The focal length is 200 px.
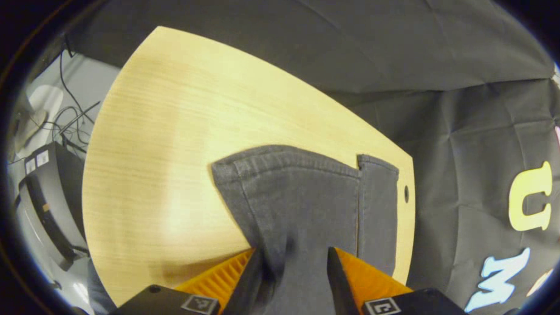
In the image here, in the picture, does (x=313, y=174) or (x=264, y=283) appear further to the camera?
(x=313, y=174)

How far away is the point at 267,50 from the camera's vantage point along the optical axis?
0.766m

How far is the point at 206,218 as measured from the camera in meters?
0.139

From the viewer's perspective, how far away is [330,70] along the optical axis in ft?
2.912

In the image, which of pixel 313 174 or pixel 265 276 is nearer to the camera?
pixel 265 276

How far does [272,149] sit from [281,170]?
2.4 cm

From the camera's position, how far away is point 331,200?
0.775 ft

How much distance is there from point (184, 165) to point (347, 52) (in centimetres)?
88.1

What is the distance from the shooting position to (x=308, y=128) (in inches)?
9.63

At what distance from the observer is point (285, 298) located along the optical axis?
148mm

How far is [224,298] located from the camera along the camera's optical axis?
0.223 feet

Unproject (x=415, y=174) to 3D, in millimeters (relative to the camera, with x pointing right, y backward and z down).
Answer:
(681, -809, 86)

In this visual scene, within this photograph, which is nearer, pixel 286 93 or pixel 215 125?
pixel 215 125

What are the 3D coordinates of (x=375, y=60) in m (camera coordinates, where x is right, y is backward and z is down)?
(0.436, -0.740, -0.536)

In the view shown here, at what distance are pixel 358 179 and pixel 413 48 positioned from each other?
2.627ft

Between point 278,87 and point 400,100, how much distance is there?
1134 mm

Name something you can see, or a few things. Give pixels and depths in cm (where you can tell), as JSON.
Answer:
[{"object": "desk", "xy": [163, 141], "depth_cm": 13.1}, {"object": "cuffs", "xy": [288, 156], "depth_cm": 19.8}, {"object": "jeans", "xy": [303, 208], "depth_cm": 20.0}, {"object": "dark box", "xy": [51, 202]}]

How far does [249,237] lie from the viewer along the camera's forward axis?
0.514ft
